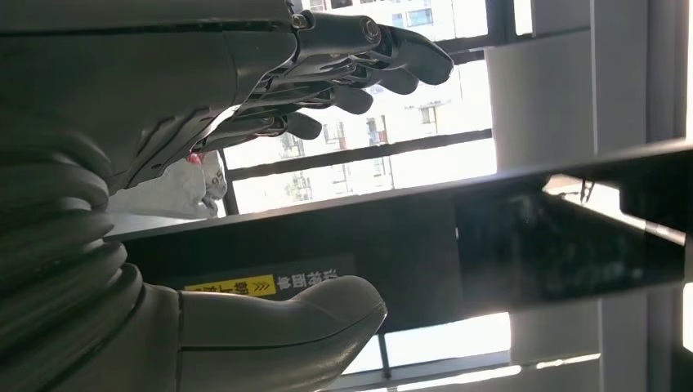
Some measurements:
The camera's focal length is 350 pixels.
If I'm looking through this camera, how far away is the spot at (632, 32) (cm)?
175.7 cm.
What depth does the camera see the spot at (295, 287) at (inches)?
13.6 in.
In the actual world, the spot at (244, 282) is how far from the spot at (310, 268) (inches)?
2.7 in.
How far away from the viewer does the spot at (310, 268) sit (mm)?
340 mm.
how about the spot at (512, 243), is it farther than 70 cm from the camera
No.
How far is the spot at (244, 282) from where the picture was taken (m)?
0.345 m.
